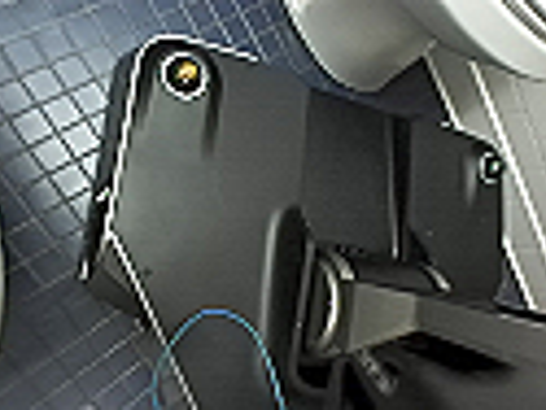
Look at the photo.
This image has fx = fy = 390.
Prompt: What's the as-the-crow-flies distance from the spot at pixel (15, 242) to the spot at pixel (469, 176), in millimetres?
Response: 745mm.

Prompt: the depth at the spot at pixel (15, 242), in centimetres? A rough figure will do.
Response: 62cm.

